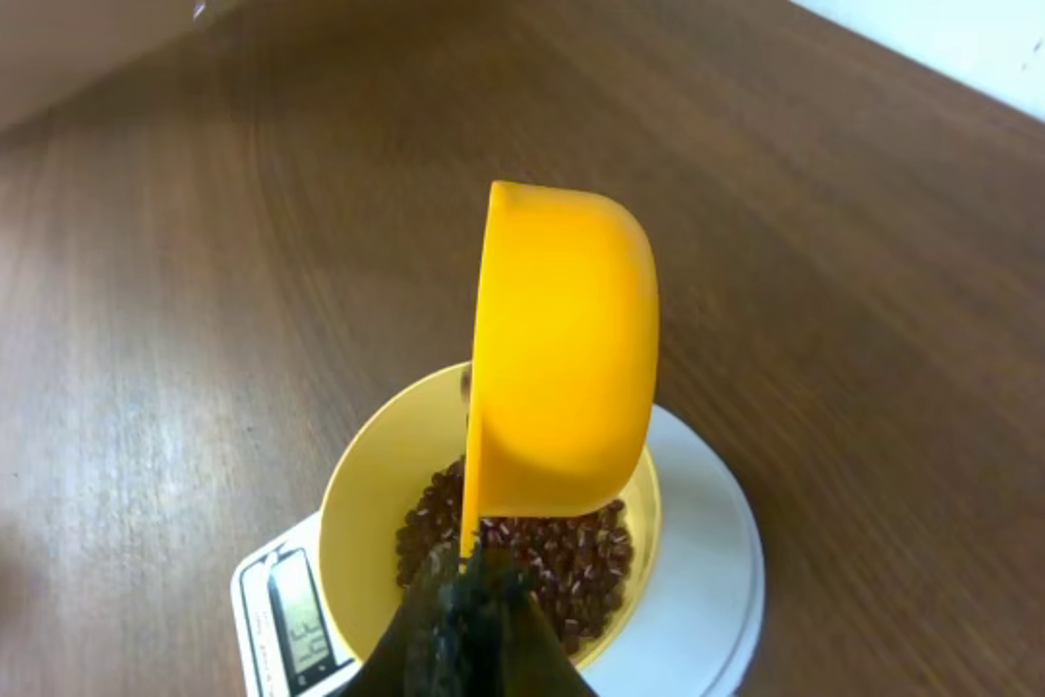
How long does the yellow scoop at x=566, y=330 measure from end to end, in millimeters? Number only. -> 55
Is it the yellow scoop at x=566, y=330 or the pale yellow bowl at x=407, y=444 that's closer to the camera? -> yellow scoop
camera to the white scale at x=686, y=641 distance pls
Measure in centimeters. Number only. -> 21.0
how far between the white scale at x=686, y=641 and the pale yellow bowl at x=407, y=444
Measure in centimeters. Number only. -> 12.3
